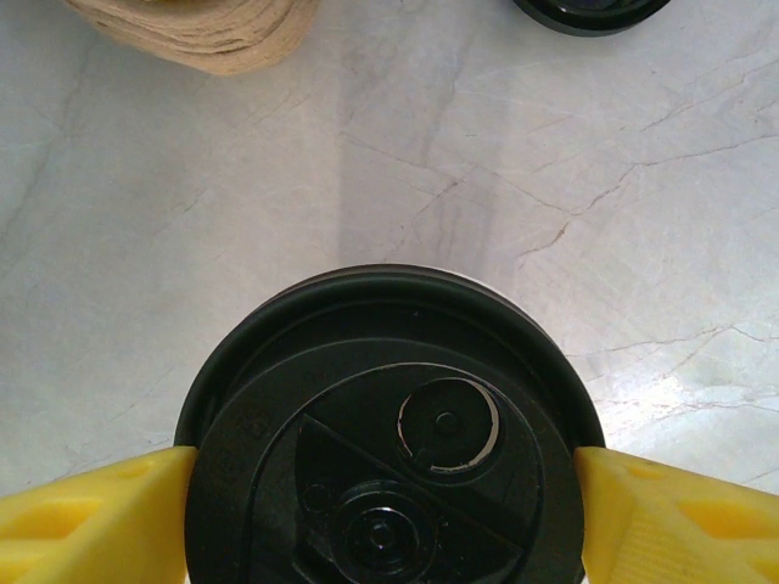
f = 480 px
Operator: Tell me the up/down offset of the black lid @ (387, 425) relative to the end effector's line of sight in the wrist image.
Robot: up: 0.014 metres
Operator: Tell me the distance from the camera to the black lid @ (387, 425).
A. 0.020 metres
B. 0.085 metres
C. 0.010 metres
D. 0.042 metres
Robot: B.
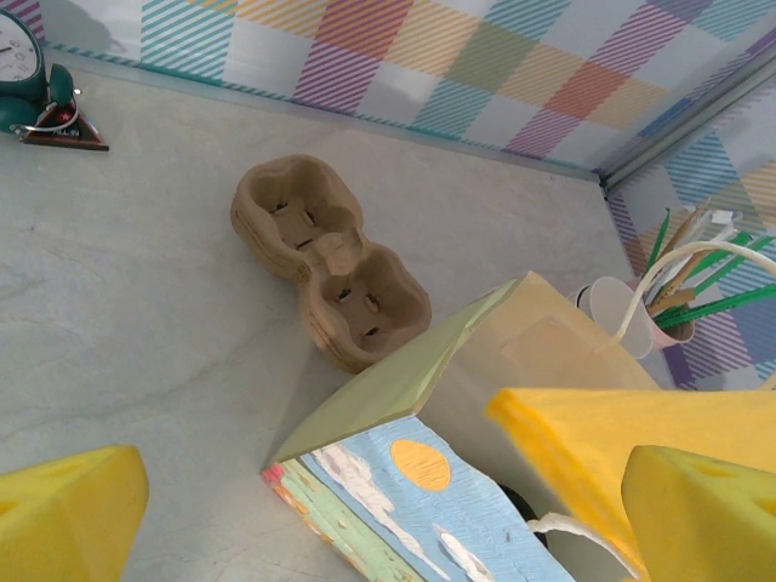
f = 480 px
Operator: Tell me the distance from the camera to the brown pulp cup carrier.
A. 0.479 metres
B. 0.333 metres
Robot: A.
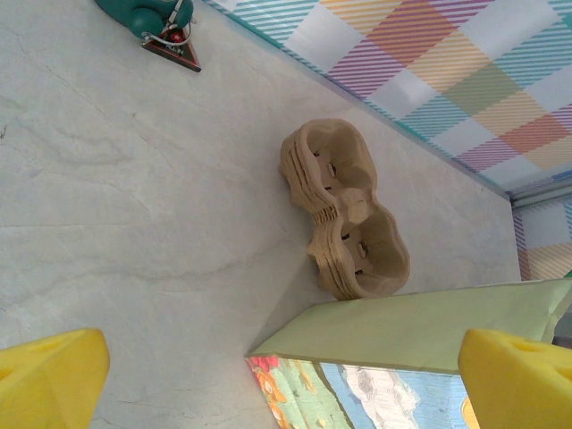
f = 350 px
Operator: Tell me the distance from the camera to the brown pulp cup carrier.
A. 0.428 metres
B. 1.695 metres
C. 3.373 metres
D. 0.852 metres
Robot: A.
